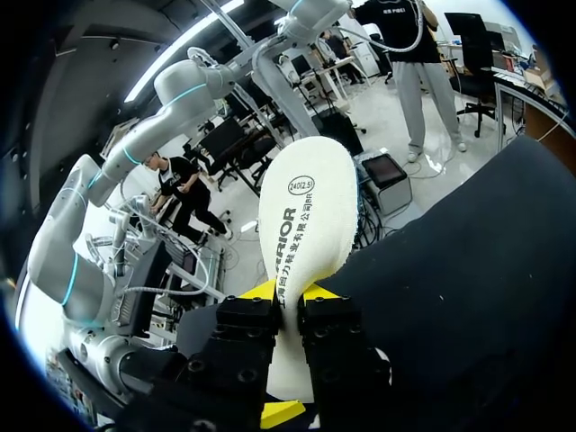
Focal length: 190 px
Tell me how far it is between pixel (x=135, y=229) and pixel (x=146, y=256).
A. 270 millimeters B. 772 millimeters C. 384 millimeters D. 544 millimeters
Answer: D.
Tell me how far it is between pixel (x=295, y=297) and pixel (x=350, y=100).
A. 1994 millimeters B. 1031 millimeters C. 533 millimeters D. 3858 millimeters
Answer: D.
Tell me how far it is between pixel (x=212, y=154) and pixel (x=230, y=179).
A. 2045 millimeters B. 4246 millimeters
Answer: A.
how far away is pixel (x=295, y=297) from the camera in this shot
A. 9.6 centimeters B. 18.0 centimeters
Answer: A.
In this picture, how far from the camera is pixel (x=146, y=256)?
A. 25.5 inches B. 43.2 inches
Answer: B.
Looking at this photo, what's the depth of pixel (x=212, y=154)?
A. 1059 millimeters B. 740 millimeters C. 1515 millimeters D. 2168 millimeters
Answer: C.
